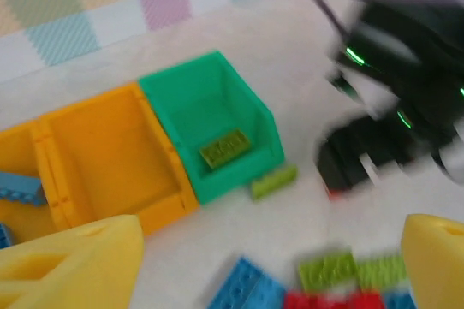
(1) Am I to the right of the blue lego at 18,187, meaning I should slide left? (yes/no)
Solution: yes
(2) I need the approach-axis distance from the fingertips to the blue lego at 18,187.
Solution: About 0.237m along the axis.
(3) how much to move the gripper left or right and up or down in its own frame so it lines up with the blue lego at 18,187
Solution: It's 0.290m left and 0.182m down in the gripper's frame.
